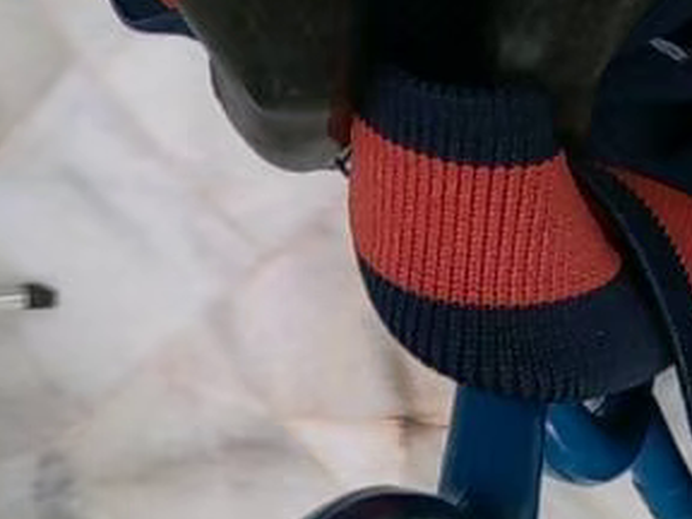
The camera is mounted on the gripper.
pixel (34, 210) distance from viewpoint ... 106.9 centimeters
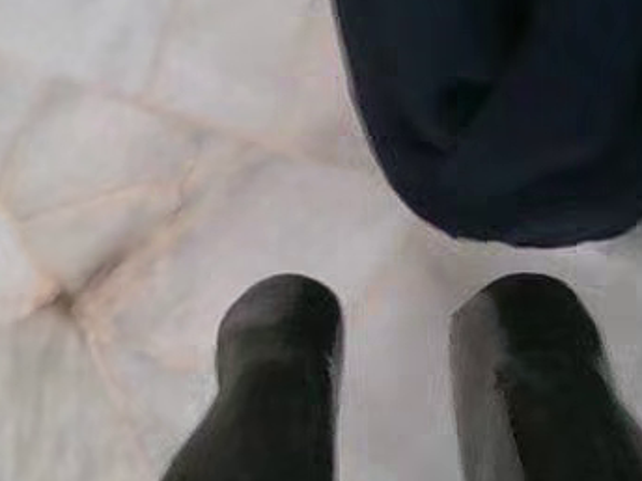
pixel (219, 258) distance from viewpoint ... 73.8 centimeters
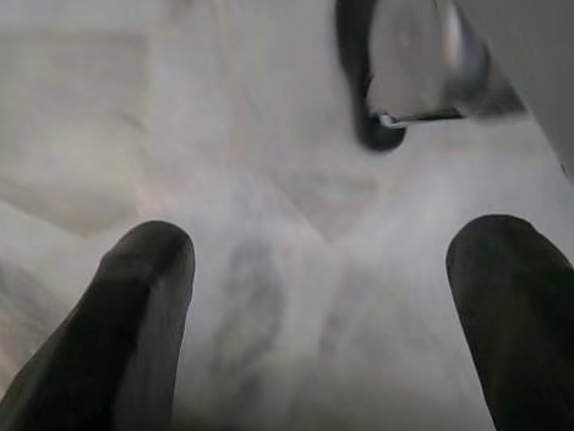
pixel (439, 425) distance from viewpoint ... 74.7 centimeters
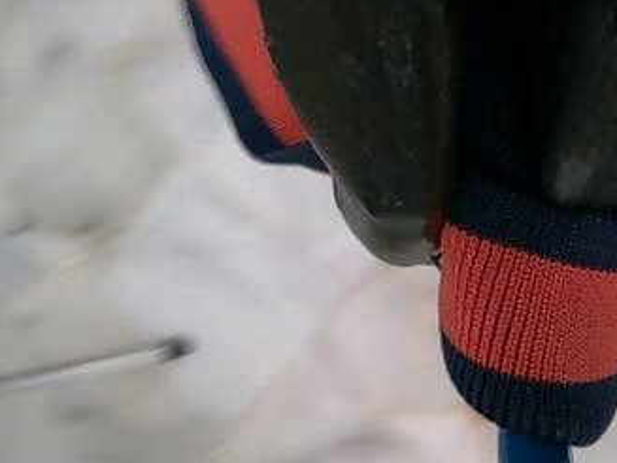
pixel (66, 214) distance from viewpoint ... 112.6 centimeters
